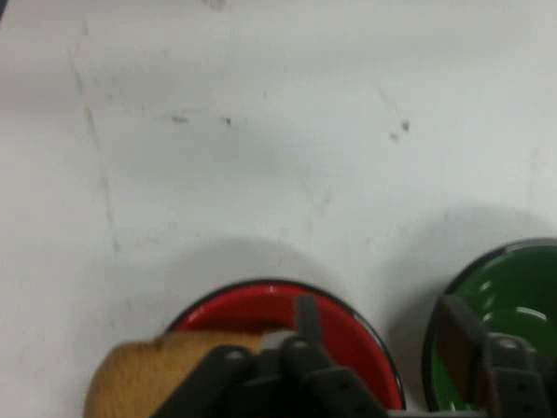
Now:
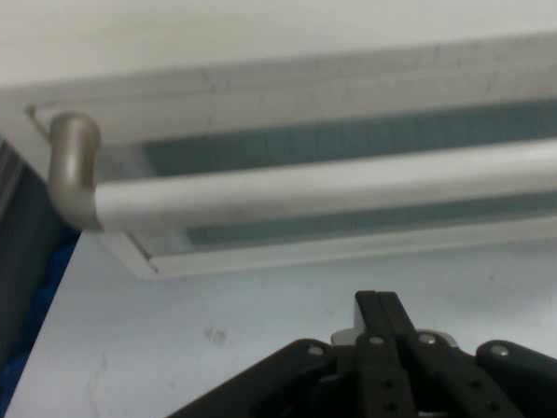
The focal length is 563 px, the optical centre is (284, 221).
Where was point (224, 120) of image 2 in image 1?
out of view
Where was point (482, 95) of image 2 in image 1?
out of view
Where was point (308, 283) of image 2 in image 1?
out of view
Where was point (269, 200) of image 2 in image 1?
out of view
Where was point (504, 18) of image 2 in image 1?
out of view
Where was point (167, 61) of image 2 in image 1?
out of view
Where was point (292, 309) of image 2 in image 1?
out of view
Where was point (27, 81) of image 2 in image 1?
out of view
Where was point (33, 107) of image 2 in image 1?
out of view
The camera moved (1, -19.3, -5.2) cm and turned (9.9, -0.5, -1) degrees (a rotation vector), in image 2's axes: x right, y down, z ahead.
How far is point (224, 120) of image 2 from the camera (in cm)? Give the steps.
Match in image 1: out of view, so can't triangulate
Depth by eye ≈ 26.1 cm
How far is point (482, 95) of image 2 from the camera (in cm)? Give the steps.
Match in image 1: out of view, so can't triangulate
Depth by eye ≈ 26.5 cm
